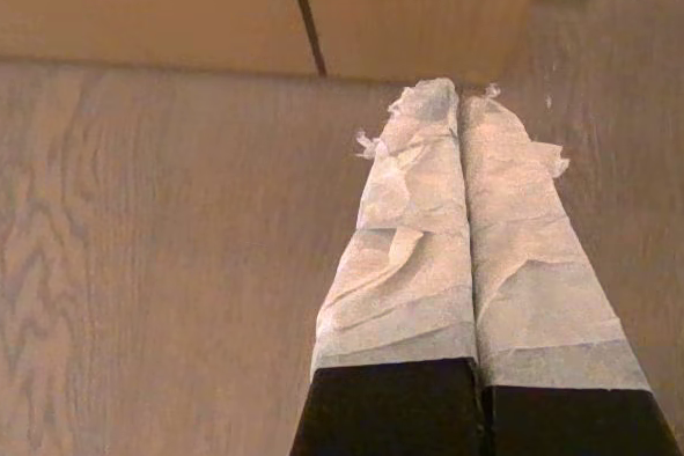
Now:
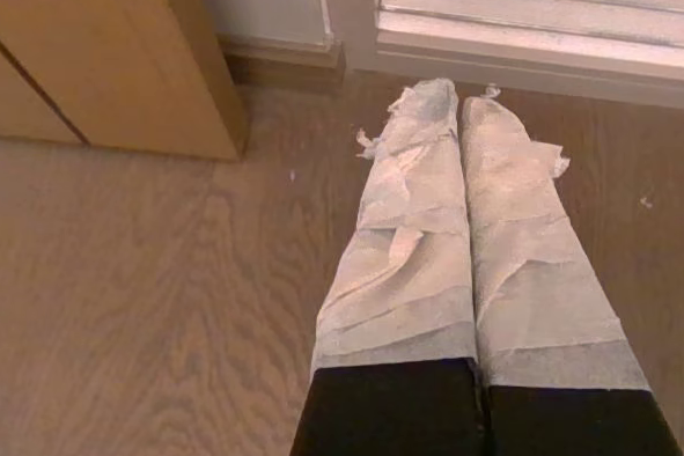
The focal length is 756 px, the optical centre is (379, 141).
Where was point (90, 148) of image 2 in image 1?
[324, 80]
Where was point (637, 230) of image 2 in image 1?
out of view
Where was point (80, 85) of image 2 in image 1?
[366, 21]
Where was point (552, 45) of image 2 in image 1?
out of view
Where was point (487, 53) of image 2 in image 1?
out of view
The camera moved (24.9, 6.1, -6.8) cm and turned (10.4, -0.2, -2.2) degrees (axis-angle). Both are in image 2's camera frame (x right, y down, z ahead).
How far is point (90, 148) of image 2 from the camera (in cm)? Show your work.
In image 1: (324, 80)
Lens distortion: small
With the camera's turn undone = (324, 80) rotated by (-10.4, 0.2, 2.2) degrees = (326, 216)
Parallax in x = 326 - 90 = 236 px
Pixels from centre = 326 - 379 = -53 px
Depth = (focal length × move right - pixels from centre × move ahead) / parallax = (756 × 24.9 - (-53) × (-6.8)) / 236 = (18824.4 - 360.4) / 236 = 18464 / 236 = 78.2 cm
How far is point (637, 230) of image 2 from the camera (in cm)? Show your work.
In image 1: out of view, so can't triangulate
Depth ≈ 74.4 cm
